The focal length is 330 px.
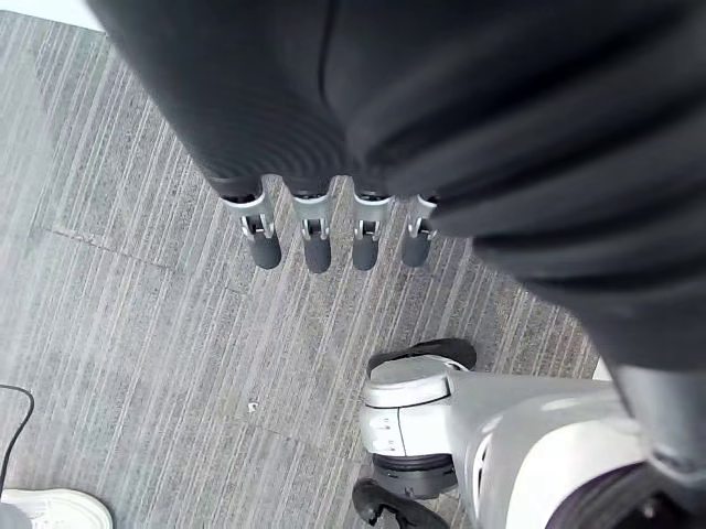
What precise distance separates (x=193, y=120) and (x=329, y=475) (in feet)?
2.06

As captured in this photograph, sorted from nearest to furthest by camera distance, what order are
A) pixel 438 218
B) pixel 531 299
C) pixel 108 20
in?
pixel 108 20, pixel 438 218, pixel 531 299

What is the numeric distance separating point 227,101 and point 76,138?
727mm

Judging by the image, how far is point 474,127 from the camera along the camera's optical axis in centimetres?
6.6

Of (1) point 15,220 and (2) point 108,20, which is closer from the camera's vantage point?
(2) point 108,20

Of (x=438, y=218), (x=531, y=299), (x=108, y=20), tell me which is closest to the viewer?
(x=108, y=20)

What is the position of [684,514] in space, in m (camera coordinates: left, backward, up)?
(-0.112, -0.116, -0.085)

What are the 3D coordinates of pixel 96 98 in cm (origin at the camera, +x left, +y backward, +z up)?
(46.9, -58.1, 30.8)

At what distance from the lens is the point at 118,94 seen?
0.58 m

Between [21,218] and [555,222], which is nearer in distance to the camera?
[555,222]

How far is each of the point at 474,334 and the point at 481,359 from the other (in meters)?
0.04

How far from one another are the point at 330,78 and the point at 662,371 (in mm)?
113

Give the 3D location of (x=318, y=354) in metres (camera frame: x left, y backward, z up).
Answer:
(0.080, -0.576, -0.138)

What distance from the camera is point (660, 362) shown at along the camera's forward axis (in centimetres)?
9.2

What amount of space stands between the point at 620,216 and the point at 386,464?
0.29 metres

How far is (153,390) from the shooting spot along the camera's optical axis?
579 mm

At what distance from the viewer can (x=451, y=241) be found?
1.866 feet

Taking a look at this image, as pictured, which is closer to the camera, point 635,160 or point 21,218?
point 635,160

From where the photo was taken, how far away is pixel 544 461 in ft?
0.56

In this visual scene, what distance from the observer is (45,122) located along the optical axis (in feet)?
1.91

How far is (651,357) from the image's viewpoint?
0.09 meters

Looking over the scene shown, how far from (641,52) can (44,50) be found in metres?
0.89

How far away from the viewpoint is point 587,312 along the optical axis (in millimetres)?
92
